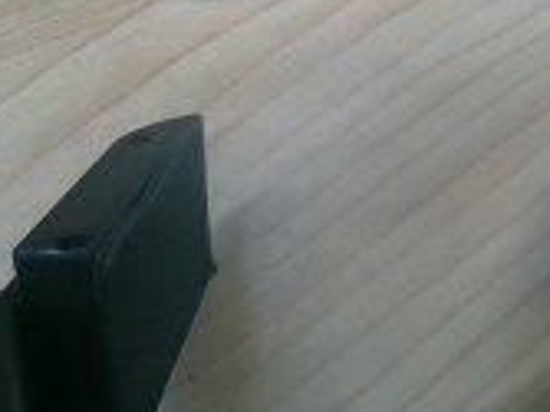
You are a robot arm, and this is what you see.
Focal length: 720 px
Let me know the depth of the spot at pixel 1,107. Answer in inches. Round it. -> 5
Estimate the distance from the camera to the spot at pixel 11,47. Answer in inches. Round it. -> 5
Where along the depth axis is the spot at pixel 334,11, counting from the camera in inches? Round it. -> 5
Let me check the distance from the spot at pixel 495,100 to the spot at pixel 1,107. Answer in inches. Round it. -> 3
Camera distance of the spot at pixel 232,31 in inches? Round it. -> 5
